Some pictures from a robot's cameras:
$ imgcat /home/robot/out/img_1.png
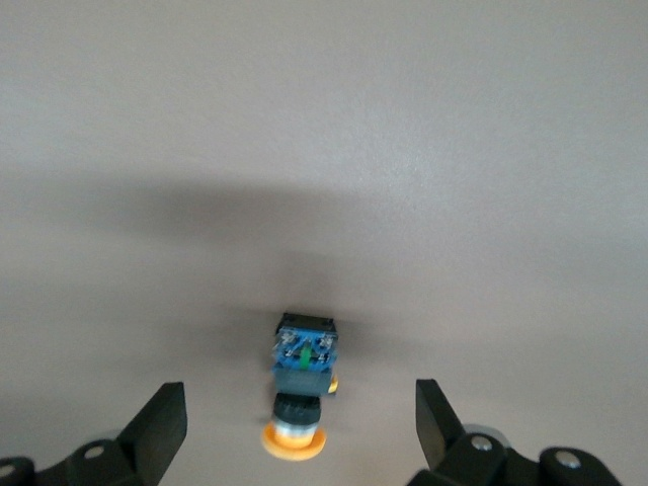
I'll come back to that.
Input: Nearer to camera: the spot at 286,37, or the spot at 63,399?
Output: spot at 286,37
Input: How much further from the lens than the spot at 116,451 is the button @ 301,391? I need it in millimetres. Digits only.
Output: 118
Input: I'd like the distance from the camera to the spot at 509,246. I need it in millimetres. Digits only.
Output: 241
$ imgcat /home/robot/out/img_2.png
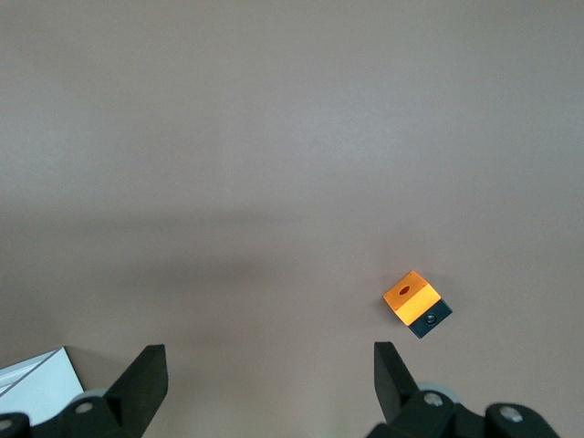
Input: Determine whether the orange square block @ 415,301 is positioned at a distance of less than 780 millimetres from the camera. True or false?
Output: True.
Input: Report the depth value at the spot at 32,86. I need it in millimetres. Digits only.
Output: 568
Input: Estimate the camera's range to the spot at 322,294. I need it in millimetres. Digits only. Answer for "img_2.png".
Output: 627
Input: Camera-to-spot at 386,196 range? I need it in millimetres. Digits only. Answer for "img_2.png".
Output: 599
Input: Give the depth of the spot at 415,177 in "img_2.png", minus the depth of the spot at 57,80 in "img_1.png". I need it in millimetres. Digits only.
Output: 378
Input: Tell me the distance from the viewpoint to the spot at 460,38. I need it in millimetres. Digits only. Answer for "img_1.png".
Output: 219
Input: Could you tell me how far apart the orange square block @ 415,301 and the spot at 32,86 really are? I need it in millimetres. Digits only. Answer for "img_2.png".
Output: 706
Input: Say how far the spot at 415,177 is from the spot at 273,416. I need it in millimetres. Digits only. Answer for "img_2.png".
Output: 514
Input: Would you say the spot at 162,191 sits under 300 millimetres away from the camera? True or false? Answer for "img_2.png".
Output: False.
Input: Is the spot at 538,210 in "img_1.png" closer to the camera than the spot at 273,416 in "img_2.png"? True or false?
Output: True.
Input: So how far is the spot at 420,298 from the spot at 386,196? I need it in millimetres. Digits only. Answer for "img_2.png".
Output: 175
